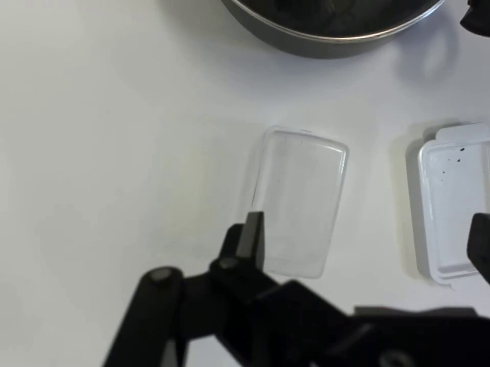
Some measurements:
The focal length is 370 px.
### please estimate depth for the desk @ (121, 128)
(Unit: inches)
Somewhere near 15.8 in.

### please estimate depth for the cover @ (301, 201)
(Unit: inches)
Somewhere near 16.4 in.

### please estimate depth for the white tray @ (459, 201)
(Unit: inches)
Somewhere near 16.6 in.

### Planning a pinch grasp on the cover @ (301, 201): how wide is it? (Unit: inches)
About 3.8 in, judging by the image.

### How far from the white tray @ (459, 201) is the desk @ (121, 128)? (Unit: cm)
38.1 cm or so.

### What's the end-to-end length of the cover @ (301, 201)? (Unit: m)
It measures roughly 0.163 m.

